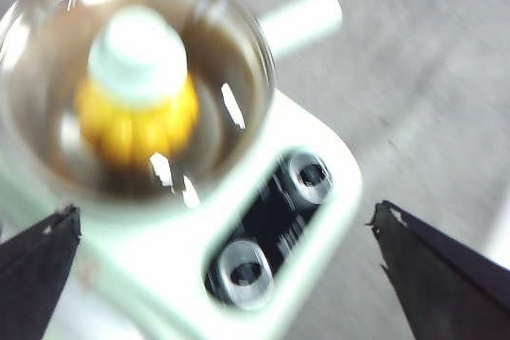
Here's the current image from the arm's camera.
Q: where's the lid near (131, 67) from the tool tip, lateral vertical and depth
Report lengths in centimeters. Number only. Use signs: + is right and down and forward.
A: (-5, -2, +10)
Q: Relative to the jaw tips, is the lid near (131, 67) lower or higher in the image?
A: higher
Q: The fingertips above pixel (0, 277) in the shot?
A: yes
